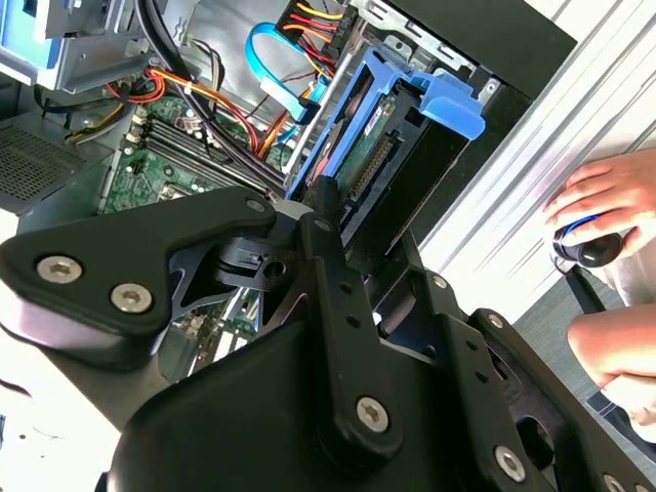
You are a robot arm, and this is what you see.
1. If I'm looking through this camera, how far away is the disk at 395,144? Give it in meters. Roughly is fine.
0.13 m
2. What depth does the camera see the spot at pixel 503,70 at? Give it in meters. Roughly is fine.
0.22 m
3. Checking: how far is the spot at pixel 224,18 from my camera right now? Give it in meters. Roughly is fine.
0.36 m
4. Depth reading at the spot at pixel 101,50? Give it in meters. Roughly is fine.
0.28 m
